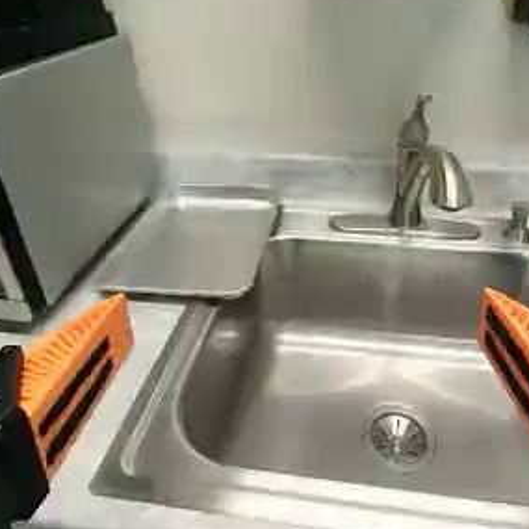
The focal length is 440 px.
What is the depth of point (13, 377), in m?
0.12
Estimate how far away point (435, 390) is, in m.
0.73
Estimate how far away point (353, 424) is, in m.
0.69
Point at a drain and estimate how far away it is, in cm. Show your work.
Location: (398, 437)
Endpoints: (384, 458), (415, 419)
Span in pixels = √((415 − 384)² + (458 − 419)²) = 50 px
Physical span ≈ 7.6 cm
Depth = focal length × physical span / span in pixels = 440 × 7.6 / 50 = 66.9 cm
